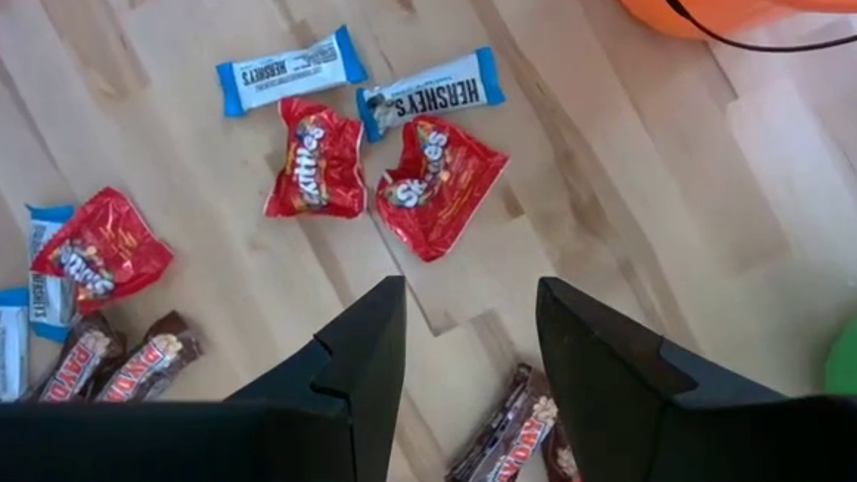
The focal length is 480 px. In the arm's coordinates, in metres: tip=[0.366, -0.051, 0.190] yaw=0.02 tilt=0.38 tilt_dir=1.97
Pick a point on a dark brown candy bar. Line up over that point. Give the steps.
Dark brown candy bar: at (92, 350)
Going straight down, the gripper lands at: (501, 250)
Offset right in the picture ≈ -0.260 m
Offset up in the picture ≈ -0.067 m
Picture right, in the arm's axes = (cos(yaw), sin(yaw)) = (cos(0.02), sin(0.02)) = (1.000, 0.020)
Picture up, in the arm's axes = (-sin(yaw), cos(yaw)) = (-0.020, 1.000)
Move = offset right · picture right + offset up · picture up = -0.260 · (1.000, 0.020) + (-0.067) · (-0.020, 1.000) = (-0.259, -0.072) m
New position = tip + move = (0.366, -0.051) + (-0.259, -0.072) = (0.107, -0.123) m
Distance to move = √((-0.259)² + (-0.072)²) = 0.269 m
Lined up already (within 0.02 m)? 0.269 ≥ 0.02, so no
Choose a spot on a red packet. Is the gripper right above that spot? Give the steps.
Red packet: at (432, 190)
Going straight down, the gripper lands at: (501, 250)
Offset right in the picture ≈ -0.040 m
Offset up in the picture ≈ 0.037 m
Picture right, in the arm's axes = (cos(yaw), sin(yaw)) = (cos(0.02), sin(0.02)) = (1.000, 0.020)
Picture up, in the arm's axes = (-sin(yaw), cos(yaw)) = (-0.020, 1.000)
Move = offset right · picture right + offset up · picture up = -0.040 · (1.000, 0.020) + 0.037 · (-0.020, 1.000) = (-0.041, 0.036) m
New position = tip + move = (0.366, -0.051) + (-0.041, 0.036) = (0.325, -0.015) m
Distance to move = √((-0.041)² + 0.036²) = 0.055 m
Lined up (within 0.02 m)? 0.055 ≥ 0.02, so no
